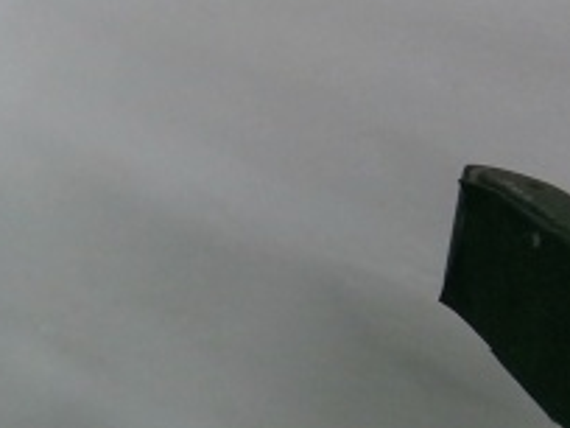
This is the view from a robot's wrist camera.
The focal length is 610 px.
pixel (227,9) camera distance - 154 mm.
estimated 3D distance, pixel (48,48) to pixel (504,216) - 114 mm.
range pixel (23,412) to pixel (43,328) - 17 mm.
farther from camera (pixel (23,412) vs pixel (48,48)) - Pixel (48,48).
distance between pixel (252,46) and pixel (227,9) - 13 mm.
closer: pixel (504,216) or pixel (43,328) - Pixel (504,216).
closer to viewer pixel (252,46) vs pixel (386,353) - Pixel (386,353).
